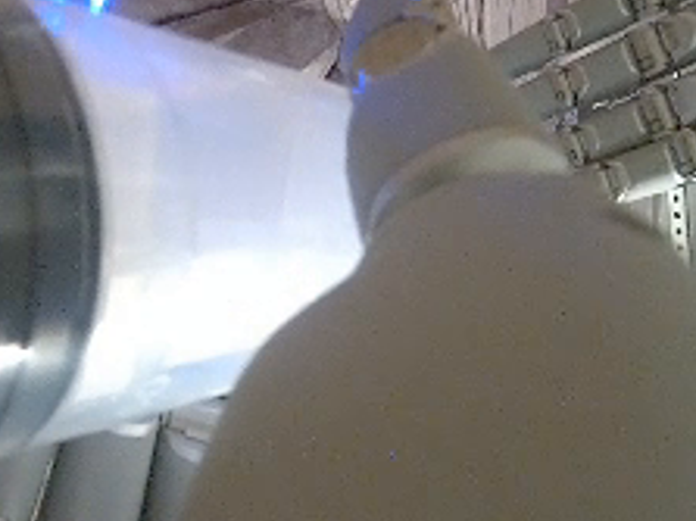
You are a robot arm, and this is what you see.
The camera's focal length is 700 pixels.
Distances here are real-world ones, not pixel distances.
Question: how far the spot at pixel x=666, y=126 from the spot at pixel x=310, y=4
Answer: Measured in 3D, the distance from the spot at pixel x=666, y=126 to the spot at pixel x=310, y=4 is 56.7 cm.

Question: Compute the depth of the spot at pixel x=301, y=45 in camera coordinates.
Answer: From where the picture was taken, the spot at pixel x=301, y=45 is about 78.2 cm away.

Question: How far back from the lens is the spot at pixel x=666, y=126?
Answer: The camera is separated from the spot at pixel x=666, y=126 by 31.3 cm.

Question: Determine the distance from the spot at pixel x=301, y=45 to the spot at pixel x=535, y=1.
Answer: The Euclidean distance from the spot at pixel x=301, y=45 to the spot at pixel x=535, y=1 measures 39.7 cm.

